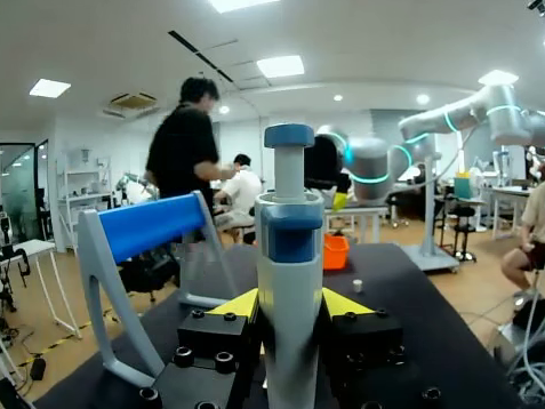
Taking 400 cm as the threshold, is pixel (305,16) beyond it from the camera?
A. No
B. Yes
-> A.
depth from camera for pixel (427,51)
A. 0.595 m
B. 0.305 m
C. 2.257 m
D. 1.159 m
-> C.
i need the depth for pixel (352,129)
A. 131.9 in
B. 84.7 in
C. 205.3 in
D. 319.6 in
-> C.
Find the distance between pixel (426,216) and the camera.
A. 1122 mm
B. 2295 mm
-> B.
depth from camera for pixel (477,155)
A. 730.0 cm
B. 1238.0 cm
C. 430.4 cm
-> C.
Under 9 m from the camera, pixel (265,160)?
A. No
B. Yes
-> B.
